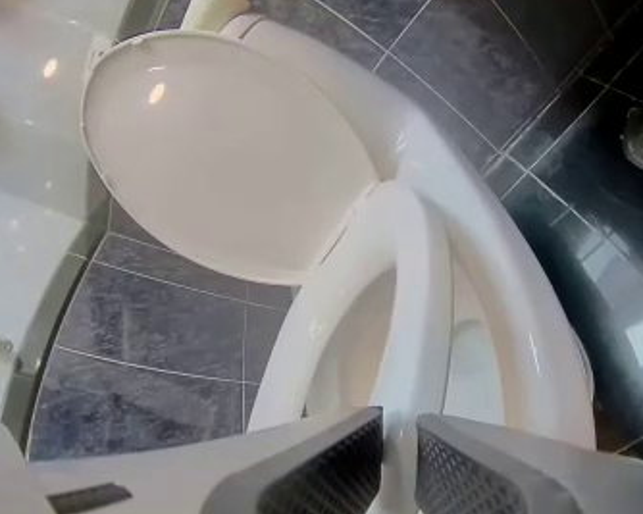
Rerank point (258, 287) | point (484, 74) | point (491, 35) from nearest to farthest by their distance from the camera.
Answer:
point (491, 35) < point (484, 74) < point (258, 287)

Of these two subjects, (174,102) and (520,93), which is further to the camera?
(520,93)

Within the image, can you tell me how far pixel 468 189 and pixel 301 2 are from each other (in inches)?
18.29

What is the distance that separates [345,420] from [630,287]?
556mm

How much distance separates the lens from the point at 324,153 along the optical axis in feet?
1.250

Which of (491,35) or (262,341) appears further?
(262,341)

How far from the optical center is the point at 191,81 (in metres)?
0.348

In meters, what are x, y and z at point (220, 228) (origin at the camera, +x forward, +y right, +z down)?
(0.479, -0.164, -0.046)

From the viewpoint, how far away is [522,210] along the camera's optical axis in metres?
0.560

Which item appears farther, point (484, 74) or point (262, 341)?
point (262, 341)

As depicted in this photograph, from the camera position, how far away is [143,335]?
2.026 ft

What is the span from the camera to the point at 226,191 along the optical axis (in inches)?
17.33

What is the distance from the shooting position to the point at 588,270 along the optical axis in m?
0.397

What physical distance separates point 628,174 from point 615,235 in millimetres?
136

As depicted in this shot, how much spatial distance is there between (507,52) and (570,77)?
20.8 cm

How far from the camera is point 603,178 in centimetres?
39.9

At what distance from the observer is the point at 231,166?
1.362ft

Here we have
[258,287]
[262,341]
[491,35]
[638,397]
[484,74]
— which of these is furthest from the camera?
[258,287]

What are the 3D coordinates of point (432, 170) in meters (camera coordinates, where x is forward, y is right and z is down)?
(0.325, 0.129, -0.106)

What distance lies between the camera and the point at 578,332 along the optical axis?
0.386 meters

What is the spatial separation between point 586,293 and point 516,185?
31.9 cm

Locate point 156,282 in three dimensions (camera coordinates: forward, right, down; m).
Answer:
(0.727, -0.417, 0.060)

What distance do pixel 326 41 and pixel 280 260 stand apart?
16.29 inches
